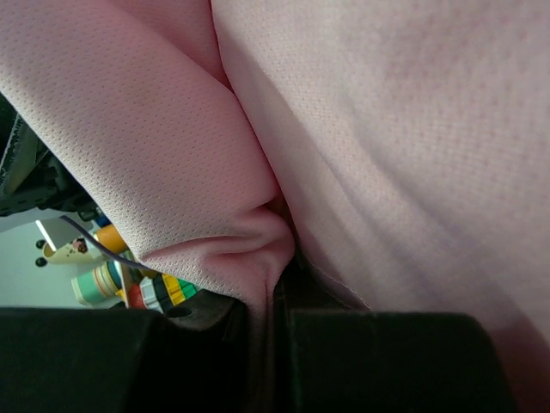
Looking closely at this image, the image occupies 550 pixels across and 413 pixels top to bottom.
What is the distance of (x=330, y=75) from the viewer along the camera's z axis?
0.067m

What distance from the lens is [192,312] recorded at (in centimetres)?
7.1

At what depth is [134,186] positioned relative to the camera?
0.087m

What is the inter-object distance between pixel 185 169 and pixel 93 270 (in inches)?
93.04

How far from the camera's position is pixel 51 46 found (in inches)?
3.04

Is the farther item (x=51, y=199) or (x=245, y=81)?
(x=51, y=199)

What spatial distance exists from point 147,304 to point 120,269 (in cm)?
30.1

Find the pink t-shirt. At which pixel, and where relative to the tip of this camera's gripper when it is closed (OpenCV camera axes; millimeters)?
(258,249), offset (-2, -5, -47)

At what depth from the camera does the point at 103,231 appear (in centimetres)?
226.0

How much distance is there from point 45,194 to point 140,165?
1.006ft

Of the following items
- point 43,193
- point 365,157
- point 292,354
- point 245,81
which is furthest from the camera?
point 43,193

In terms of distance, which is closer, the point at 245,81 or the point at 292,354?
the point at 292,354

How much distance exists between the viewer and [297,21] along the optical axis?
0.067 m

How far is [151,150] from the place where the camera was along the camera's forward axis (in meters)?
0.086

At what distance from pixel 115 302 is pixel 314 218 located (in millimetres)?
2348

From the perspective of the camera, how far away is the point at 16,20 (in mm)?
75

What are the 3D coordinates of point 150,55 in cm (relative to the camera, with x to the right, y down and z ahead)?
(-3.3, -3.7, 8.3)

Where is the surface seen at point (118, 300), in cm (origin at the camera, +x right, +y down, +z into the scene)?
(-102.6, 59.9, 209.9)
